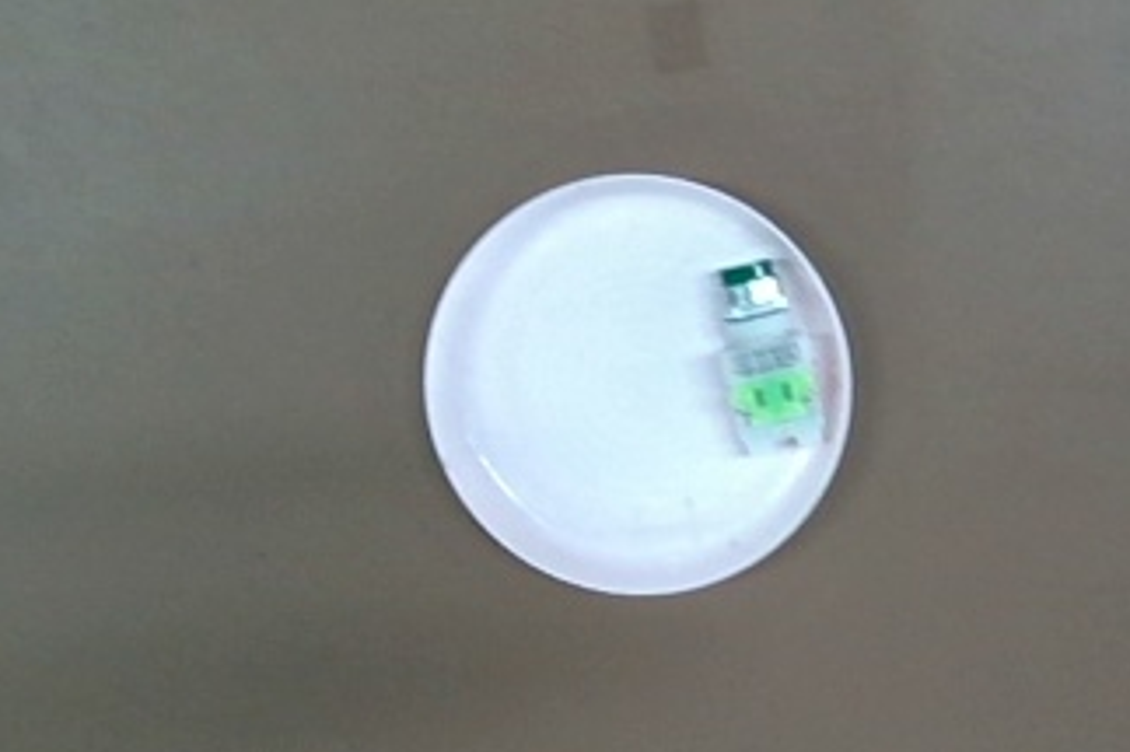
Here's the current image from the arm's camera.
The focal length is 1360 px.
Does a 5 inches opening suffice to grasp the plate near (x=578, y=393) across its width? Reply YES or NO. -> NO
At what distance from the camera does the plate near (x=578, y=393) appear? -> 60.3 centimetres
